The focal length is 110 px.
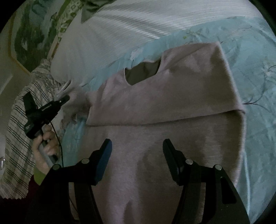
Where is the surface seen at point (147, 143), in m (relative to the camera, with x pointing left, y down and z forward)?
(-0.019, 0.060, 0.202)

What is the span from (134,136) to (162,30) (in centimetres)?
41.8

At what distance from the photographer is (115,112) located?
0.986 feet

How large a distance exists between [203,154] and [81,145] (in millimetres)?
384

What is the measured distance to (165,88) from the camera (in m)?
0.231

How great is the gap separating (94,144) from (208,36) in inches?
19.47

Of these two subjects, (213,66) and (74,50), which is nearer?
(213,66)

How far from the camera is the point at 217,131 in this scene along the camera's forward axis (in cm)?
11.6

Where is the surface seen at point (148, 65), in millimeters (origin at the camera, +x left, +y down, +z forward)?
(-35, -148, 309)

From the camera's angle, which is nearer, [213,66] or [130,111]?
[213,66]

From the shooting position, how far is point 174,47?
258mm

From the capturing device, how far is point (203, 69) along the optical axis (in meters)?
0.176

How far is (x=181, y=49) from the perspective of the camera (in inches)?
9.51

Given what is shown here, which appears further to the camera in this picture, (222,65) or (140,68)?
(140,68)

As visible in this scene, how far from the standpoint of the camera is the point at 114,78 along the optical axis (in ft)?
1.321

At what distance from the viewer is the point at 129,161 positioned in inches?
7.80

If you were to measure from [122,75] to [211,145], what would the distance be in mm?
355
